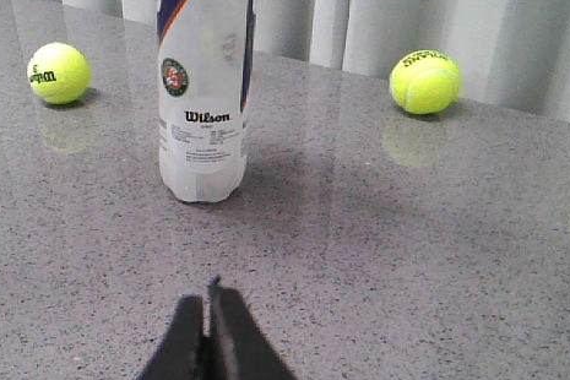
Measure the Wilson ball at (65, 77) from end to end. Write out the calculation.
Actual size ≈ 6.7 cm
Edge pixels: (33, 56), (85, 91)
Size in pixels = √((85 - 33)² + (91 - 56)²) = 63 px
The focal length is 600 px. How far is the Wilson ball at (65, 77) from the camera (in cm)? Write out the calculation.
Depth = focal length × actual size / size in pixels = 600 × 6.7 / 63 = 63.8 cm
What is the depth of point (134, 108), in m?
0.680
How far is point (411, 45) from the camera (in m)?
0.719
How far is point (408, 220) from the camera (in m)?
0.485
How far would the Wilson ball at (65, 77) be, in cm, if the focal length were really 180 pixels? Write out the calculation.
Depth = focal length × actual size / size in pixels = 180 × 6.7 / 63 = 19.1 cm
